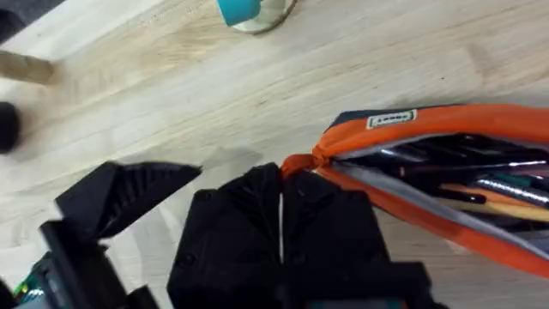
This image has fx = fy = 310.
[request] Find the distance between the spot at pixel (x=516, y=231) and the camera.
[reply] About 9.1 inches.
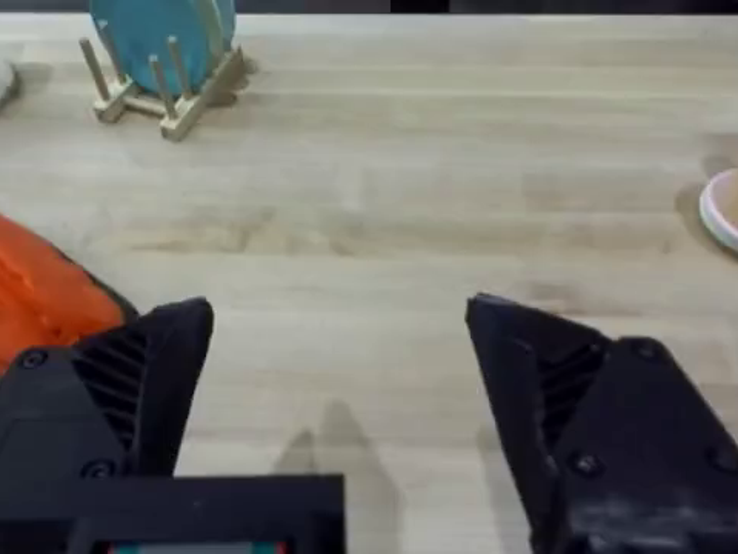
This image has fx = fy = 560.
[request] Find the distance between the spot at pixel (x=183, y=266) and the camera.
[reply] About 15.7 inches.
